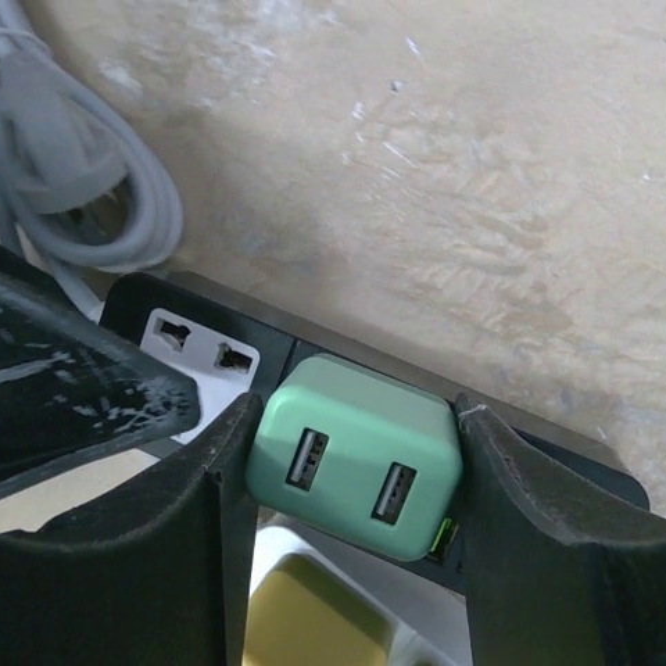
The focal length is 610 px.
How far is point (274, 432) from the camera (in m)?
0.114
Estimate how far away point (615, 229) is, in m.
0.180
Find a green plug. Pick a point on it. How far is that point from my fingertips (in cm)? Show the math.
Where the fingertips would meet: at (358, 404), depth ≈ 15.0 cm
Green plug: at (355, 465), depth ≈ 11.3 cm
Ahead = object depth − fingertip depth = 11.3 − 15.0 = -3.7 cm
Right of the fingertips ≈ 0.0 cm
Down from the fingertips ≈ 0.8 cm
Distance = √(ahead² + right² + down²) = √((-3.7)² + 0.0² + 0.8²) = 3.8 cm
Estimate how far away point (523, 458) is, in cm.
10.0
